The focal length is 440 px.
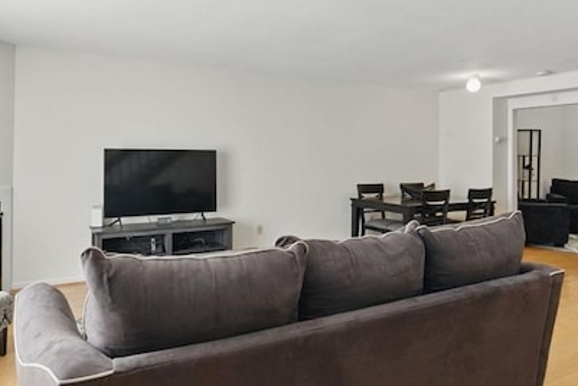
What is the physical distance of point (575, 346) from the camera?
3.30 meters

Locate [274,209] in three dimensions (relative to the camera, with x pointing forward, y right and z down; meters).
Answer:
(5.53, -0.20, 0.19)

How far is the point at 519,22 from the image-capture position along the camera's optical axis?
11.0ft

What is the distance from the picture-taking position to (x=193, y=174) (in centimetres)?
473

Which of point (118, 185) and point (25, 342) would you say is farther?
point (118, 185)

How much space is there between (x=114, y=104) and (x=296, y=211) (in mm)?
2575

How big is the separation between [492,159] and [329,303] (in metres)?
5.54

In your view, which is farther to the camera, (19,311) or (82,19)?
(82,19)

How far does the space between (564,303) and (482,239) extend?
2.61 meters

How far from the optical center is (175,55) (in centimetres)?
430

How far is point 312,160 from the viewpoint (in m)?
5.83

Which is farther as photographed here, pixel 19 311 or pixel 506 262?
pixel 506 262

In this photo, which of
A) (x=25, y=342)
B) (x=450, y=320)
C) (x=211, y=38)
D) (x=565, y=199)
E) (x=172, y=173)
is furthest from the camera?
(x=565, y=199)

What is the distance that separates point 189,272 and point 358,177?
5.04m

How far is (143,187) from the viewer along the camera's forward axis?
14.5 ft

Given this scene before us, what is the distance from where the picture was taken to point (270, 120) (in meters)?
5.43

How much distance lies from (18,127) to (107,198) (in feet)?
3.45

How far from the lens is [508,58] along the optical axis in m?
4.59

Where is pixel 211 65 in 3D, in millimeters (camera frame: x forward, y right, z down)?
(4803, -879, -1432)

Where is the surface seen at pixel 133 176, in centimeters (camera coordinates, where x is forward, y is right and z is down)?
(437, -159, -17)

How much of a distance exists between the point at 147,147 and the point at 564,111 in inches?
329

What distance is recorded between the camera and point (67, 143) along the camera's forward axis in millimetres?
4142

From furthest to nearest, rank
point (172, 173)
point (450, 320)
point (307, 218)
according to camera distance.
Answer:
point (307, 218)
point (172, 173)
point (450, 320)
